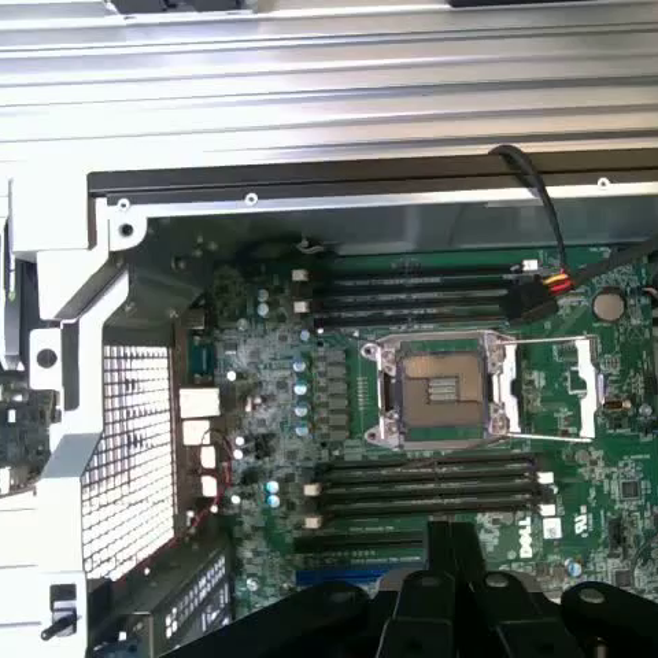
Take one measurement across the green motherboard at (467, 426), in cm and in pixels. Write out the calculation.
True size ≈ 28.4 cm
Endpoints: (226, 436), (655, 419)
Size in pixels = √((655 - 226)² + (436 - 419)²) = 429 px
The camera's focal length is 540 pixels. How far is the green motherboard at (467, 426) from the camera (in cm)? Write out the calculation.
Depth = focal length × true size / size in pixels = 540 × 28.4 / 429 = 35.7 cm
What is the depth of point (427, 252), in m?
0.36
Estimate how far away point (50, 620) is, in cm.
20.2
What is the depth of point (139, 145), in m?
0.38
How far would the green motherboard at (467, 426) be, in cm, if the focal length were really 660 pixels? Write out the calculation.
Depth = focal length × true size / size in pixels = 660 × 28.4 / 429 = 43.7 cm
